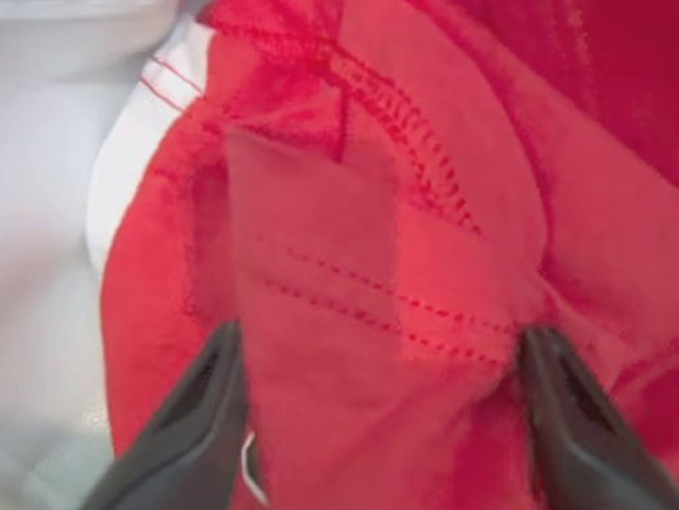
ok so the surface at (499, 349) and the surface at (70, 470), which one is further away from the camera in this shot the surface at (70, 470)
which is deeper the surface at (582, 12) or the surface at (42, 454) the surface at (42, 454)
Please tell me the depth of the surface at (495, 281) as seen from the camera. 10.5 cm
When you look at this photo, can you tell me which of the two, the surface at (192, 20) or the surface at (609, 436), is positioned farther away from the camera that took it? the surface at (192, 20)
